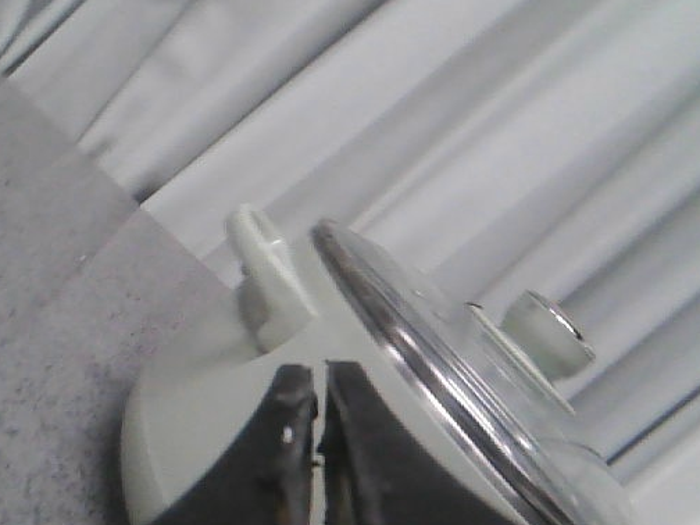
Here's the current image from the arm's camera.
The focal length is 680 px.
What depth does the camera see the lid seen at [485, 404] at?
~243 mm
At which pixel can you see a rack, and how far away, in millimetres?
not in this picture
